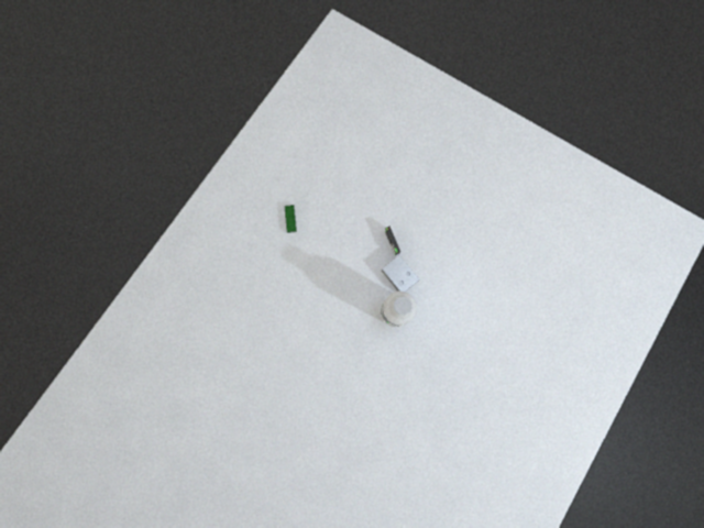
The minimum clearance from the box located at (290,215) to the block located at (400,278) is 0.187m.
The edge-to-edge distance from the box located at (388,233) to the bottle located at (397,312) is 0.082m.
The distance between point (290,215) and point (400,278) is 0.256m.
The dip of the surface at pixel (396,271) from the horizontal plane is 0 degrees.
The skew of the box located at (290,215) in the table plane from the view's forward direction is 6 degrees.
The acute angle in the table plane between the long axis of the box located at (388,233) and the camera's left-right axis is 68 degrees.
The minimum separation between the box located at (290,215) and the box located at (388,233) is 0.177m.
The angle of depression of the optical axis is 79 degrees.
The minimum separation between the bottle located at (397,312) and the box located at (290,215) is 0.225m.
